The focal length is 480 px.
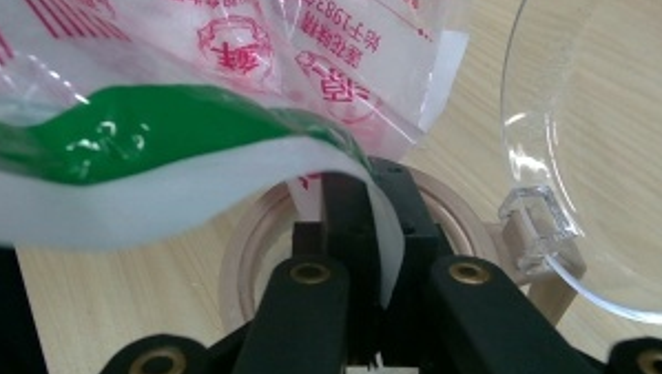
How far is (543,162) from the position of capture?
0.130 meters

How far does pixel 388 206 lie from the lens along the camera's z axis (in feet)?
0.290

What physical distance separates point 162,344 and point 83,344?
0.660 feet

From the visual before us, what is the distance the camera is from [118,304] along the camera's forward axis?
238 millimetres

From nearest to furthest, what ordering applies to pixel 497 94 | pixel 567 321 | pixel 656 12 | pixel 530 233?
pixel 530 233 → pixel 567 321 → pixel 497 94 → pixel 656 12

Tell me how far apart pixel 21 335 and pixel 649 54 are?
0.468 m

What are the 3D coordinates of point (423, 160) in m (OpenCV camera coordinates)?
(0.052, -0.015, 0.270)

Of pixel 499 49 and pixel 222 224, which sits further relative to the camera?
pixel 499 49

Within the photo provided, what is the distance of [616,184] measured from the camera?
0.822ft

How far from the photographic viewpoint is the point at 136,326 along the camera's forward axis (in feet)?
0.757

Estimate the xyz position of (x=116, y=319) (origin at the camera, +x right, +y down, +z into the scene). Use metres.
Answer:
(-0.105, 0.065, 0.234)

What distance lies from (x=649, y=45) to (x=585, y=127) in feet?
0.288

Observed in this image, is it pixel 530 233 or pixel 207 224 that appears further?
pixel 207 224

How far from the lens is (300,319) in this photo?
0.209 ft

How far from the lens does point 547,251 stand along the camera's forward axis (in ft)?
0.410

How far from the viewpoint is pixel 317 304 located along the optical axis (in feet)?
0.219

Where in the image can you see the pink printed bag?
[215,1]

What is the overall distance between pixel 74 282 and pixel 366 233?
0.220 meters
